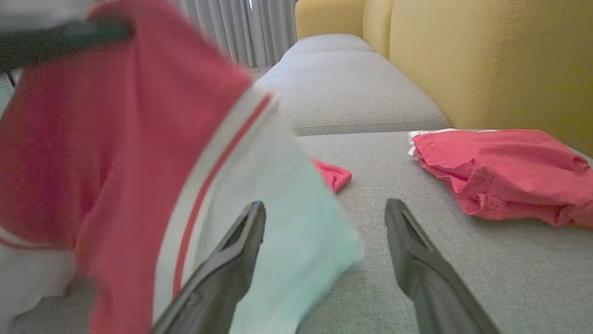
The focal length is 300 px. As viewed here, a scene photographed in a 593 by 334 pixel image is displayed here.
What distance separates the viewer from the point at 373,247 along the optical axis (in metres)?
0.23

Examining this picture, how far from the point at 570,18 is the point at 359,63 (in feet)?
2.34

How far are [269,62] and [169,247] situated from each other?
3691 mm

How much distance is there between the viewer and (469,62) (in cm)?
59.1

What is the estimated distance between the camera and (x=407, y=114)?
633mm

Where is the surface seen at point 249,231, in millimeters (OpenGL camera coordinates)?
(-14, -20, -92)

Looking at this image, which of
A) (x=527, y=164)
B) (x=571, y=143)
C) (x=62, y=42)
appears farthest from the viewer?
(x=571, y=143)

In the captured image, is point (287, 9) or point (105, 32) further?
point (287, 9)

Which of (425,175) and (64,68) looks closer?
(64,68)

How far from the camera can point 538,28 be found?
0.47 m

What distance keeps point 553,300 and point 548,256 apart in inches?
1.66

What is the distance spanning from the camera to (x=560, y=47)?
47.2 cm

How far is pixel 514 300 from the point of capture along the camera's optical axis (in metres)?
0.18

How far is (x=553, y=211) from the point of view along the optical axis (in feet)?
0.73

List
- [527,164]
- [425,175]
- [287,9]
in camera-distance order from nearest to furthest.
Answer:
[527,164]
[425,175]
[287,9]

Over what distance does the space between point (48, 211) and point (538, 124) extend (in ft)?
2.34

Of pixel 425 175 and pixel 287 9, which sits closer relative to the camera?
pixel 425 175

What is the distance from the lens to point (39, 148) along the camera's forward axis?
16.6cm

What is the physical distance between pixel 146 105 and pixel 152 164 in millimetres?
30

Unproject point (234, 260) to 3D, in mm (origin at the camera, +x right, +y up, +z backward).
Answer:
(-17, -26, -81)

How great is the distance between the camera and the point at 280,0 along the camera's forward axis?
333.0 cm

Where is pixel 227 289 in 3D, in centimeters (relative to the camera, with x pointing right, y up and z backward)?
(-1.7, -3.1, -7.5)

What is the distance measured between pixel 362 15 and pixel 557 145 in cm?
252.6
